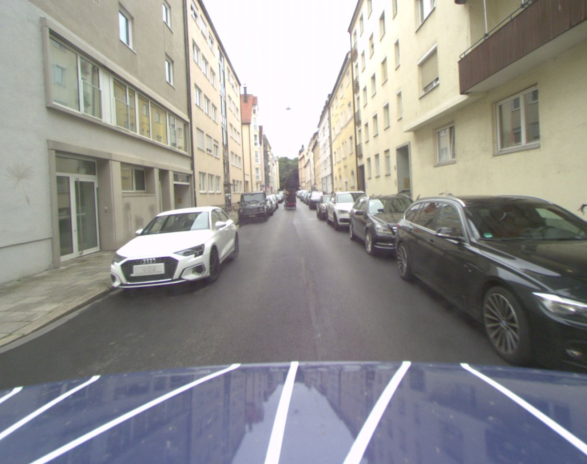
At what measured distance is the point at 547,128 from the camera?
7.40 meters

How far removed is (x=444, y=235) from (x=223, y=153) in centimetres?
2497

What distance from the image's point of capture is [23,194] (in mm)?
7116

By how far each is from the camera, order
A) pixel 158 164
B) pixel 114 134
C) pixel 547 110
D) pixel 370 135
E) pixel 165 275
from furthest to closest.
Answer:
pixel 370 135
pixel 158 164
pixel 114 134
pixel 547 110
pixel 165 275

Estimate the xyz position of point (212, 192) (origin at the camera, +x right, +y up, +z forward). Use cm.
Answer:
(-580, 282, 2351)

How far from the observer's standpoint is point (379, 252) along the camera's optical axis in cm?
743

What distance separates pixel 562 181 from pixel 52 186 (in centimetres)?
1162

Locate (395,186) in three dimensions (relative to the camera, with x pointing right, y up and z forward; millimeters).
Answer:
(5897, 2648, 18859)

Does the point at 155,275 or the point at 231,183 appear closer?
the point at 155,275

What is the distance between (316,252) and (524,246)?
548 centimetres

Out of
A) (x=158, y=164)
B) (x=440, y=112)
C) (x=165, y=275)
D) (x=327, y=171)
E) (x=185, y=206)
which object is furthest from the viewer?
(x=327, y=171)

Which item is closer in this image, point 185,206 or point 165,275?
point 165,275

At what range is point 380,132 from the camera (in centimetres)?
2124

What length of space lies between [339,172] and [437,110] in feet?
95.8

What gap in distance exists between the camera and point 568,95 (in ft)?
22.0

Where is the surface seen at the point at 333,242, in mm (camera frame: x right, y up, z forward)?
(1333, -335, 11250)

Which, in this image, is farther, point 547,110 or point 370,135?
point 370,135

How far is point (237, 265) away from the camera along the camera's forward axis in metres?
8.68

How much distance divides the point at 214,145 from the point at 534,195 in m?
20.7

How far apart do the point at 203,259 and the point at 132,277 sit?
1.19m

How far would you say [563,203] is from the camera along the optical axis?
7.25m

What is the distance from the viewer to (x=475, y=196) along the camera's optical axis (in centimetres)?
1073

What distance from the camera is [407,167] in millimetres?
17942
